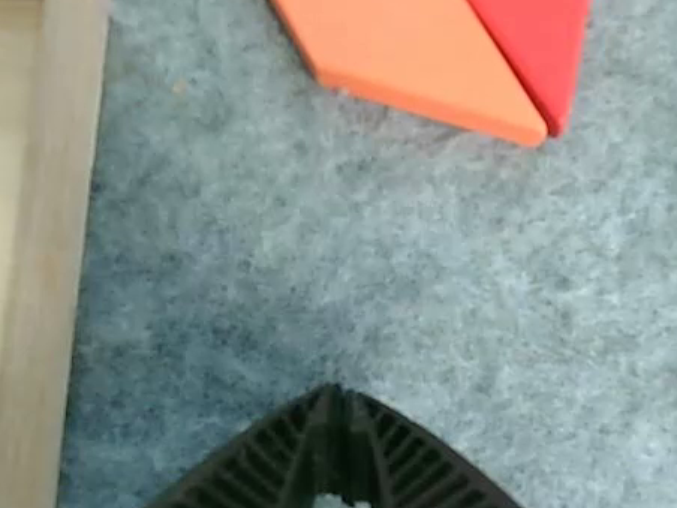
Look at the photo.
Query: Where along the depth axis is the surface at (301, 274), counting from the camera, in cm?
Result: ~14.0cm.
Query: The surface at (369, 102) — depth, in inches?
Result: ~5.7in.
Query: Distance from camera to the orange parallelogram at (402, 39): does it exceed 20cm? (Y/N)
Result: N.
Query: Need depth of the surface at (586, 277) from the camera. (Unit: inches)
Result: ~5.4in.
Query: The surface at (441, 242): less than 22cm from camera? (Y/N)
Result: Y.
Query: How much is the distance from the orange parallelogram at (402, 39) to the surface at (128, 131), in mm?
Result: ~60mm.
